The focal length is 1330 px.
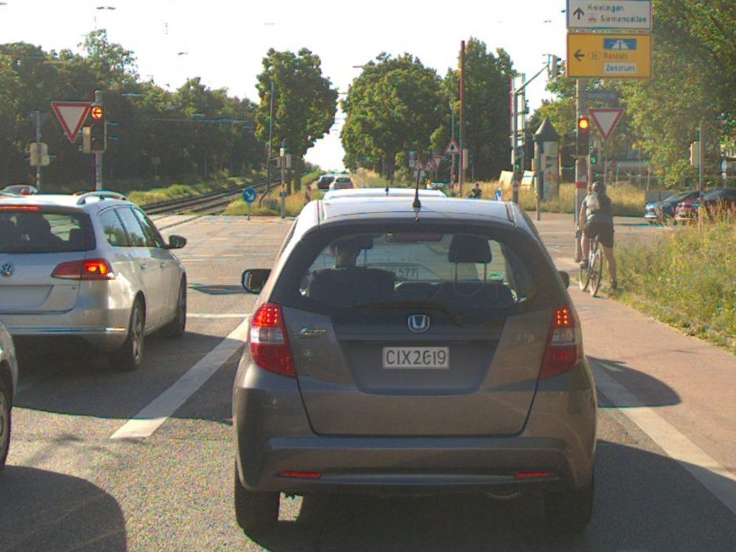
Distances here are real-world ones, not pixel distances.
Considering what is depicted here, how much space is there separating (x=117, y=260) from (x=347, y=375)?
6113 mm

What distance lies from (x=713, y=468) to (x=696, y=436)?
1066 mm

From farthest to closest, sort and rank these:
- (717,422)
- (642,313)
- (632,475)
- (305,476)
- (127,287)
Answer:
(642,313) → (127,287) → (717,422) → (632,475) → (305,476)

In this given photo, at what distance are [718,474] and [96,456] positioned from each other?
3603 mm

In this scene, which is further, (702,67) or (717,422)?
(702,67)

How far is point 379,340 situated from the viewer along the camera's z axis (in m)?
5.77

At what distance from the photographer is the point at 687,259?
1897 centimetres

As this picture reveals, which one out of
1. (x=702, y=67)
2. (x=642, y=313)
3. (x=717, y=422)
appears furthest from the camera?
(x=702, y=67)

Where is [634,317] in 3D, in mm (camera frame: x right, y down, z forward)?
(3452, 511, 17181)

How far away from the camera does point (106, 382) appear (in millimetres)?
11222

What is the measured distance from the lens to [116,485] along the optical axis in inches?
283

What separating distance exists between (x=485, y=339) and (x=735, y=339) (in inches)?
346

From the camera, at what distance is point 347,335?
18.8 ft

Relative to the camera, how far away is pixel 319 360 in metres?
5.80

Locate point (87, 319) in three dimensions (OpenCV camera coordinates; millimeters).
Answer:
(-2272, 336, 10975)

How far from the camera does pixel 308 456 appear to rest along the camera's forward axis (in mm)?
5826

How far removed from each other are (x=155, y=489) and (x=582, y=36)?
24045mm

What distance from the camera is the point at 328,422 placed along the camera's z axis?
5.84 m

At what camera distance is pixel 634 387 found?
1101cm

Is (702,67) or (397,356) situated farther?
(702,67)

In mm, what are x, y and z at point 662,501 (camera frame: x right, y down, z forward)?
(1535, 1118, 6956)

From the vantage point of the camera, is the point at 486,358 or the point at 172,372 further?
the point at 172,372

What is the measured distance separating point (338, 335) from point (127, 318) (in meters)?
6.08
